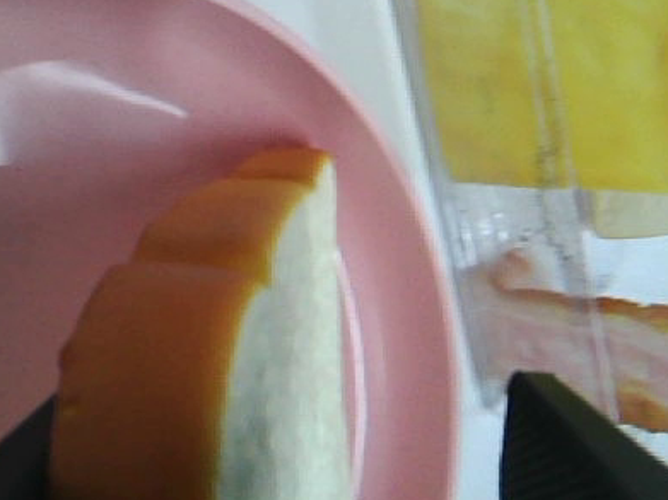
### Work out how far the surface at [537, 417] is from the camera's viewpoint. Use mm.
107 mm from the camera.

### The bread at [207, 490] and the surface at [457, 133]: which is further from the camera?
The more distant is the surface at [457, 133].

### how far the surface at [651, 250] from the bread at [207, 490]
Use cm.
About 34.1 cm apart.

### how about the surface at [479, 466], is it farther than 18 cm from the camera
Yes.

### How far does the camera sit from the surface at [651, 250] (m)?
The surface at [651, 250] sits about 0.389 m away.

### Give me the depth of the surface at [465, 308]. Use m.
It's about 0.301 m away.

